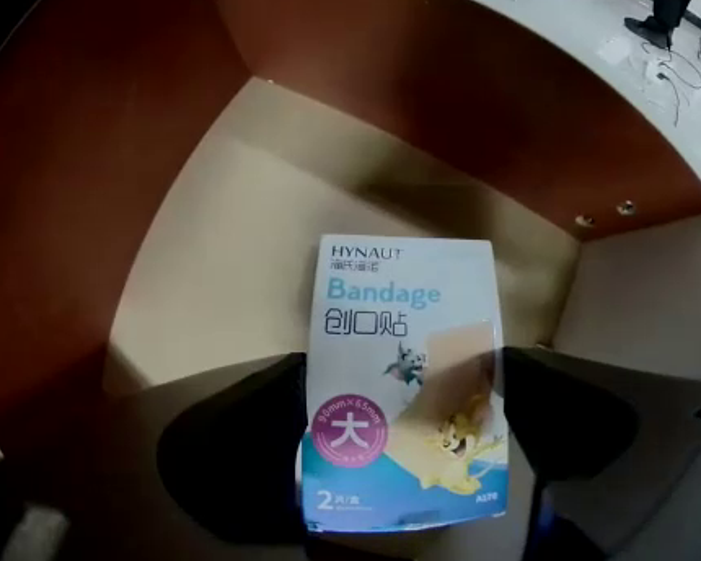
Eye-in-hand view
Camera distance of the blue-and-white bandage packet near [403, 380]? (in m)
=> Estimated at 0.104 m.
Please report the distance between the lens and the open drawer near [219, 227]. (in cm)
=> I'd estimate 15.8 cm.
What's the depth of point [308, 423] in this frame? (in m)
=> The camera is 0.107 m from point [308, 423].
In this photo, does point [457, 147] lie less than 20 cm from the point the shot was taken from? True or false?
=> True.
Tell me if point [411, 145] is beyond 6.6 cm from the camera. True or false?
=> True.
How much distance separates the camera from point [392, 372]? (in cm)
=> About 10.5 cm.
